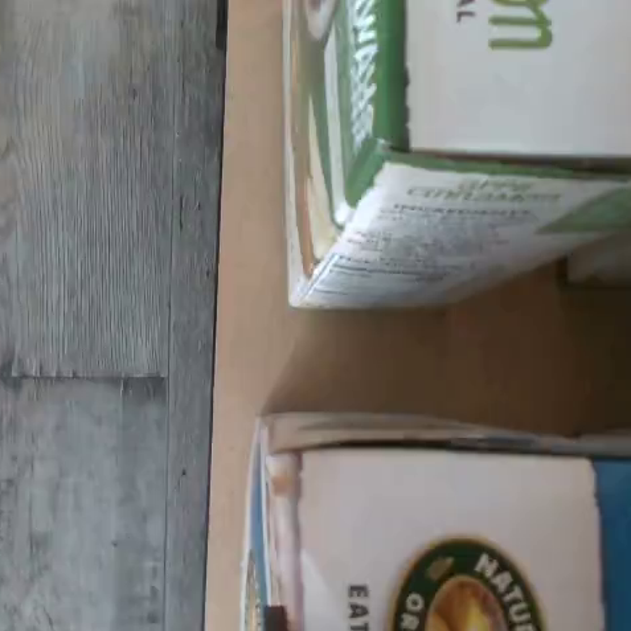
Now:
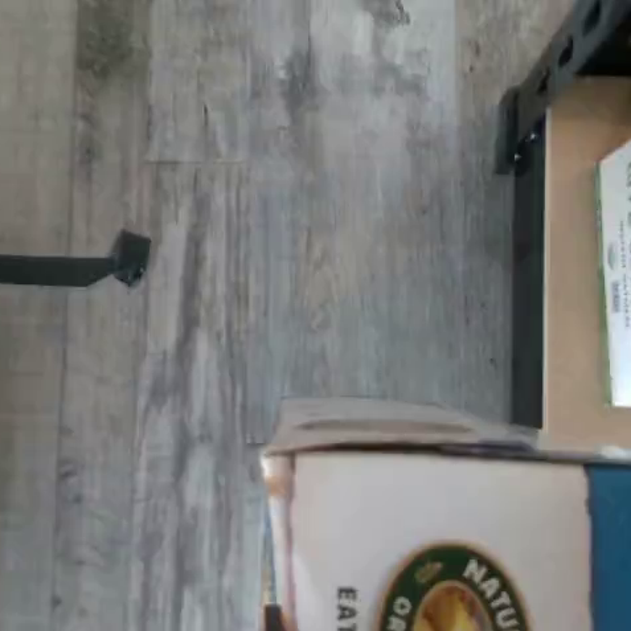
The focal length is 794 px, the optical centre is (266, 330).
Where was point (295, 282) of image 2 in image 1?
out of view
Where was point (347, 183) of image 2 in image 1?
[40, 56]
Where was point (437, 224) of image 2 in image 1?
[149, 108]
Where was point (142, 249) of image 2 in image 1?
out of view
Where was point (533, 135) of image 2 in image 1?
out of view
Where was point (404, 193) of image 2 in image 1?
[109, 70]
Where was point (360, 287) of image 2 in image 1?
[53, 184]
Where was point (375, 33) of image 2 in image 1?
out of view
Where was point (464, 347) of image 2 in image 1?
[177, 256]
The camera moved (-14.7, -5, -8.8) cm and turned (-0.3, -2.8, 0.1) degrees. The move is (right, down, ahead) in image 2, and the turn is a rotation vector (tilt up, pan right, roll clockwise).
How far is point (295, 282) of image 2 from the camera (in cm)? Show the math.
Match in image 1: out of view, so can't triangulate
Depth by eye ≈ 50.1 cm
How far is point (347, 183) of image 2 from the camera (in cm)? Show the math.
Match in image 1: (40, 56)
Lens distortion: small
With the camera's turn undone = (40, 56) rotated by (0.3, 2.8, -0.1) degrees = (81, 55)
Shift in x = 81 − 347 = -266 px
Pixels from centre = 81 − 266 = -185 px
Depth = (focal length × move right − pixels from centre × move ahead) / shift = (794 × (-14.7) − (-185) × (-8.8)) / (-266) = (-11671.8 − 1628) / (-266) = -13299.8 / (-266) = 50.0 cm
